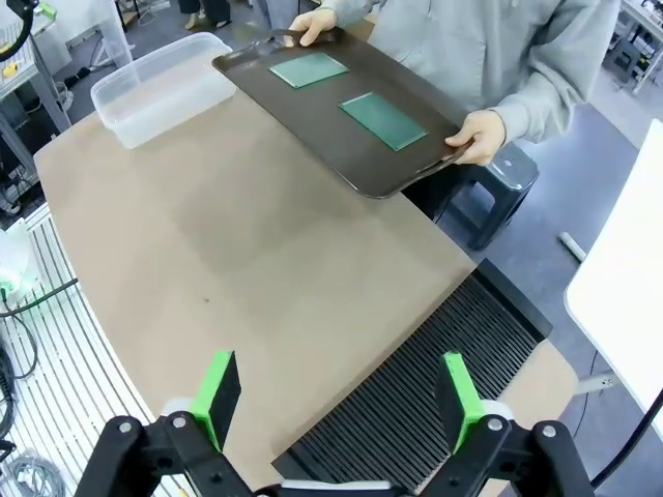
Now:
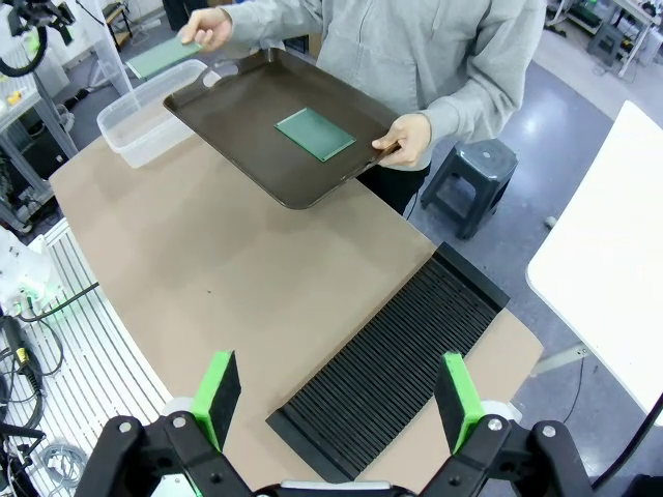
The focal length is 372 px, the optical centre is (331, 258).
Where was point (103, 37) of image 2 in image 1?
[109, 16]
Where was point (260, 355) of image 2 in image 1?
[266, 381]
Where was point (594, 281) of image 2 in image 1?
[630, 308]
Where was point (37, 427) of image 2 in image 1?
[7, 436]
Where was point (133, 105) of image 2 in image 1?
[131, 78]
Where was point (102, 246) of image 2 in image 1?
[84, 237]
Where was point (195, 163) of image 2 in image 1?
[198, 146]
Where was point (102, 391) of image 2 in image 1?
[78, 403]
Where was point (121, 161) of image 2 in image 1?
[114, 139]
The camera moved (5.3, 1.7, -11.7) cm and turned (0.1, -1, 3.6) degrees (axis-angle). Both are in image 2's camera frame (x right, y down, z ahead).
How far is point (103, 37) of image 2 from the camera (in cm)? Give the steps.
Same point in image 1: (109, 16)
Lens distortion: too large to triangulate
Estimated depth ≈ 152.8 cm
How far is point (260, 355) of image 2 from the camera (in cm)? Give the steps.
Same point in image 1: (266, 381)
Lens distortion: too large to triangulate
Estimated depth ≈ 66.5 cm
